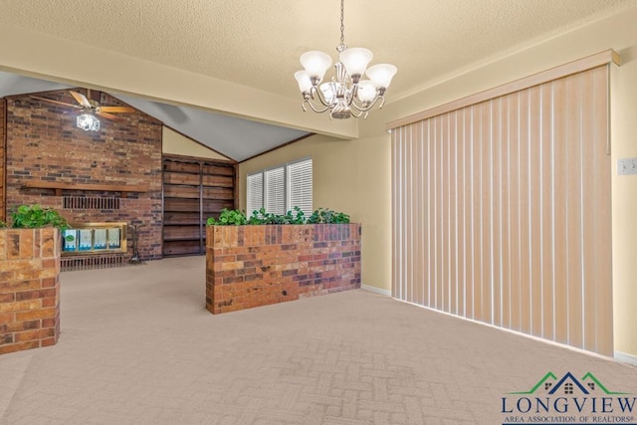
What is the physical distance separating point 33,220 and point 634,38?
4574 millimetres

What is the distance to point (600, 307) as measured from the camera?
7.57ft

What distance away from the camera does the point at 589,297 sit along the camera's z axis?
236 cm

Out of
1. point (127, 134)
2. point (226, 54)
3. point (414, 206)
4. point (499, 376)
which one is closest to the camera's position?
point (499, 376)

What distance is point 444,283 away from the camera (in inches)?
133

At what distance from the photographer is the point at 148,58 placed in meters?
2.97

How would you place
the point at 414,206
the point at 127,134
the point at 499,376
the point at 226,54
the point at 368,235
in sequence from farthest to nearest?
the point at 127,134 → the point at 368,235 → the point at 414,206 → the point at 226,54 → the point at 499,376

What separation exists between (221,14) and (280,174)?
431 cm

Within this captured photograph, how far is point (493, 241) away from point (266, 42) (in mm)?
2690

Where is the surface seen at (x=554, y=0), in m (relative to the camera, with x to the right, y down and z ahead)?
(1.59, -1.43, 2.15)

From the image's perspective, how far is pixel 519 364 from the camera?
7.14 ft

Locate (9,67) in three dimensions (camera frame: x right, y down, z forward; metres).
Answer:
(-2.39, -1.12, 2.47)

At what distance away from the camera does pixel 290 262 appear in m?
3.78

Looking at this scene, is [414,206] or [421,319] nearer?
[421,319]

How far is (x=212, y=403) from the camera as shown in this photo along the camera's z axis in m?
1.71

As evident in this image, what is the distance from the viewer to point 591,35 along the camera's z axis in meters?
2.40

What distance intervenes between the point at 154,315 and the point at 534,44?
4.26 m

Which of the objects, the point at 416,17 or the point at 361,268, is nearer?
the point at 416,17

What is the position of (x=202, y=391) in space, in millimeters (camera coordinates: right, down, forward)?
(-658, 1017, 1813)

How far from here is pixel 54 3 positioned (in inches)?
87.0

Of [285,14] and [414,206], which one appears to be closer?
[285,14]

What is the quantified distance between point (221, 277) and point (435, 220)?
7.70 ft

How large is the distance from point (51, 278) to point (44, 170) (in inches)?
197
